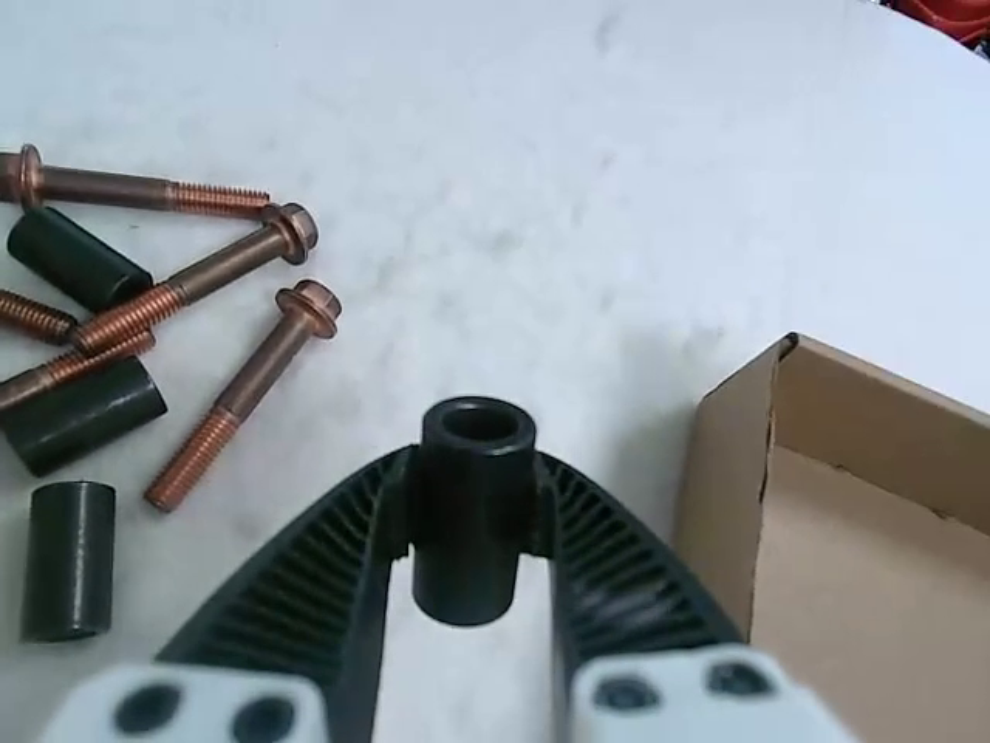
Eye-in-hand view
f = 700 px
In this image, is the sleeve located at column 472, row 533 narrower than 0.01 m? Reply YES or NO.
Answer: NO
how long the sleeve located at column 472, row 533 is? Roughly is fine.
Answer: 0.04 m
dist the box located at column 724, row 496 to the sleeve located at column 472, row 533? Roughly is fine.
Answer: 0.10 m
